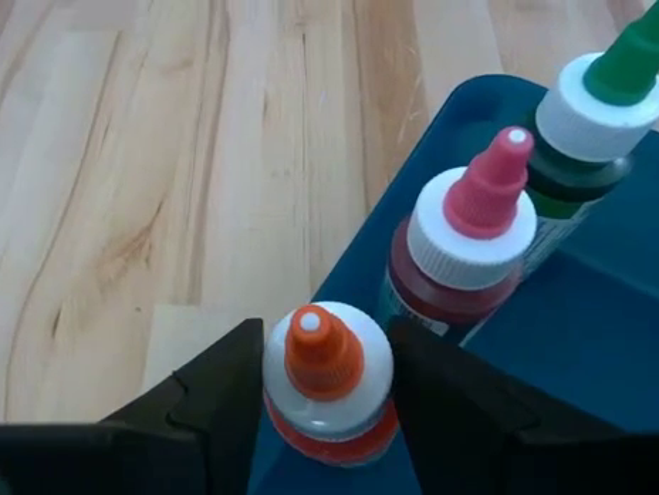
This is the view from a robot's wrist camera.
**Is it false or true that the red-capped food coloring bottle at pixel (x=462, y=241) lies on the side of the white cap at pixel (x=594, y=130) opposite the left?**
false

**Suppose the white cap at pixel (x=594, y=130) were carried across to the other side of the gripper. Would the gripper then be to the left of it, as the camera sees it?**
no

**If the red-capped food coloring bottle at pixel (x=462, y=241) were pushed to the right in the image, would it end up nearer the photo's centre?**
no

